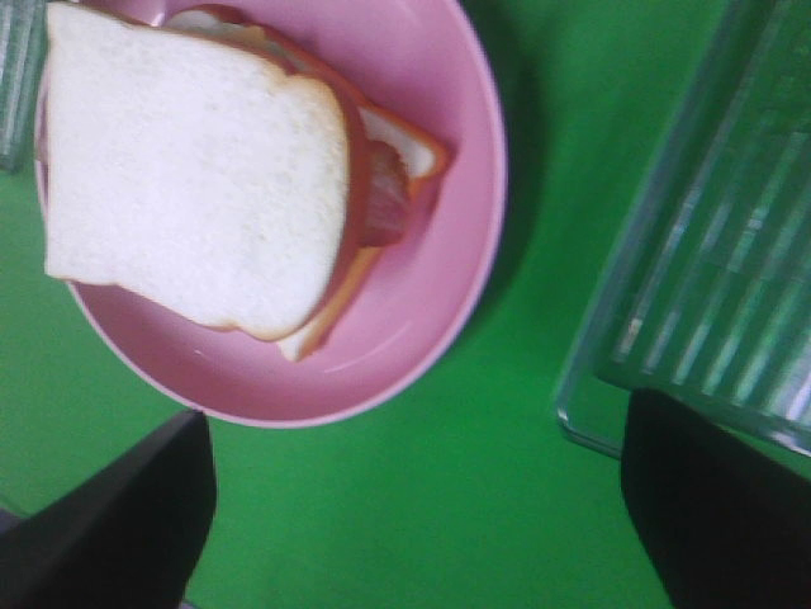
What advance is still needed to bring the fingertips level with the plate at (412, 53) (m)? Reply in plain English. Only counting the approach direction, the plate at (412, 53) is forward of the fingertip plane by 0.153 metres.
